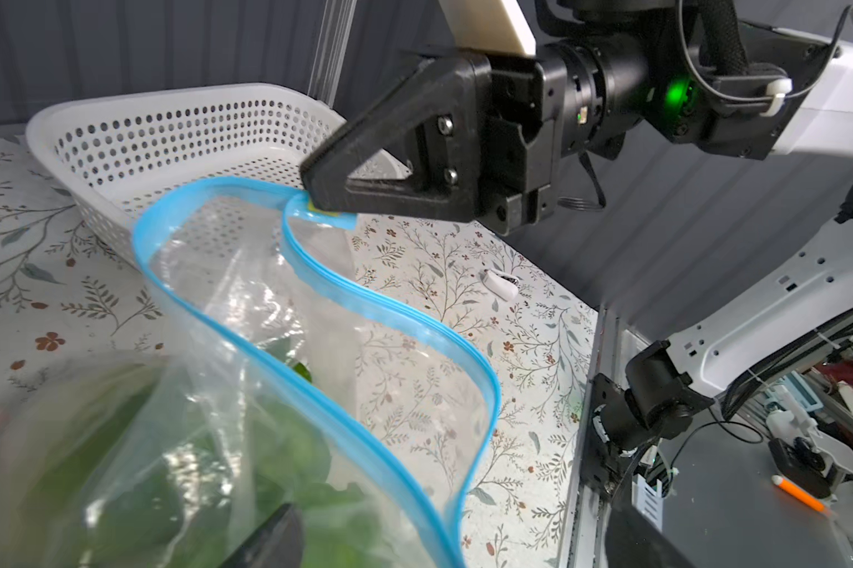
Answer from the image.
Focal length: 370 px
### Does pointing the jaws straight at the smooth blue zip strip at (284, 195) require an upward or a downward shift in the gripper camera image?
up

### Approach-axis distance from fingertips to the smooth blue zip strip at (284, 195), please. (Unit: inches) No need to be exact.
4

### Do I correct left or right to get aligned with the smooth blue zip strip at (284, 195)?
left

